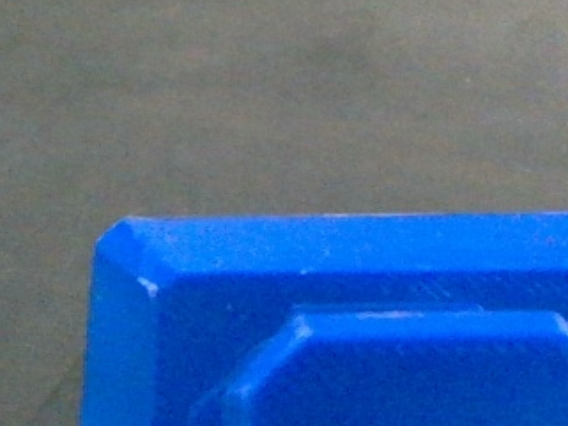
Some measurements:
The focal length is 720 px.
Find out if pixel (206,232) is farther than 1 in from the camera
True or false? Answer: True
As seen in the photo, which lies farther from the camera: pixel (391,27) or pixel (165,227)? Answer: pixel (391,27)
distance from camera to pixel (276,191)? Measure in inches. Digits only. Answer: 20.1
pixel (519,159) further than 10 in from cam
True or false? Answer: True
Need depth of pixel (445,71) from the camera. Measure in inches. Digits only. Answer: 27.6
